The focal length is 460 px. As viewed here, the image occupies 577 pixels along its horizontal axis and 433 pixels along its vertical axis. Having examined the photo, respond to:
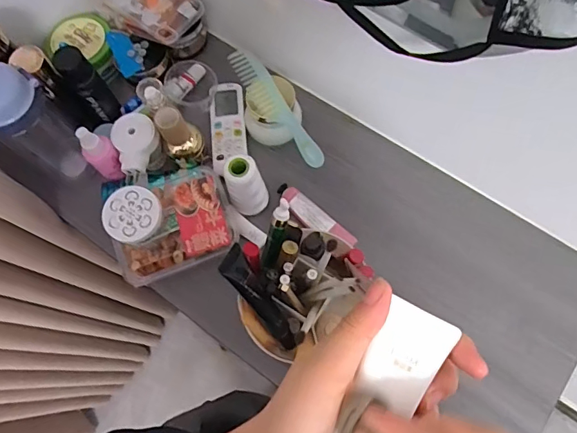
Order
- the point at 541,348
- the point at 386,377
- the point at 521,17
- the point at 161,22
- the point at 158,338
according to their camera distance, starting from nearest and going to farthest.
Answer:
the point at 386,377 → the point at 521,17 → the point at 541,348 → the point at 161,22 → the point at 158,338

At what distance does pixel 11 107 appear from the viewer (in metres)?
0.488

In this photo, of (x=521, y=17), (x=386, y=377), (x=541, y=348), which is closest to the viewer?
(x=386, y=377)

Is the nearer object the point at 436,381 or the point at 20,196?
the point at 436,381

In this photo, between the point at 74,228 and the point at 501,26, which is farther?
the point at 74,228

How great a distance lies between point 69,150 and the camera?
2.073 ft

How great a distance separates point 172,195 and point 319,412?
40.2 cm

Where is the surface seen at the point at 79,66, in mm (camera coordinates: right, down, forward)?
(-255, -183, 564)

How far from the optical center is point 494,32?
0.337 meters

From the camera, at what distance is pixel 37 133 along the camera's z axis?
23.09 inches

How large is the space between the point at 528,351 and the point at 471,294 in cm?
9.1

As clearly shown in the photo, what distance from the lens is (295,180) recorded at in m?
0.647

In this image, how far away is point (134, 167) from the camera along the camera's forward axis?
58.1 centimetres

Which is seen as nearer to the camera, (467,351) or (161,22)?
(467,351)

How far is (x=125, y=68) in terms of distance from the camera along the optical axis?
64.3cm

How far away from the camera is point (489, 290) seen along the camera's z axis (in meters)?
0.589

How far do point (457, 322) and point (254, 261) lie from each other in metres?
0.286

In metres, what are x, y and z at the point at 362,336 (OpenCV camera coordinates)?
(0.035, 0.057, 0.220)

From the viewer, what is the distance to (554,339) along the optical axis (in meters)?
0.558

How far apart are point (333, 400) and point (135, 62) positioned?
1.879 ft

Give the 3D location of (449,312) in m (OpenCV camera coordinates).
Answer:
(0.207, 0.124, 0.594)

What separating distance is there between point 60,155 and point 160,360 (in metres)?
0.816

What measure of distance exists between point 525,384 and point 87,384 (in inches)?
38.37
